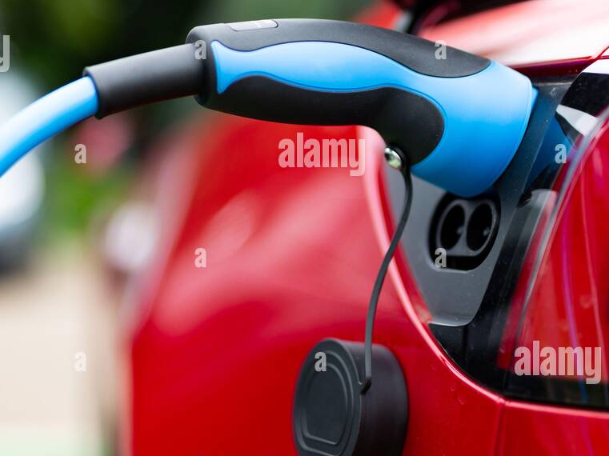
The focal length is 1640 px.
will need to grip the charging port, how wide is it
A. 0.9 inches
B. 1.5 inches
B
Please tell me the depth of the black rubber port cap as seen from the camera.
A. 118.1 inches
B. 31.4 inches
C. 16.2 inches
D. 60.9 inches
B
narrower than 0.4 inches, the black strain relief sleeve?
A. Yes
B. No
B
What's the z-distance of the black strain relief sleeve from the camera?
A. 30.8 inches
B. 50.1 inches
A
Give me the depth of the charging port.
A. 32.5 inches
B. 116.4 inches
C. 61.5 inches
A
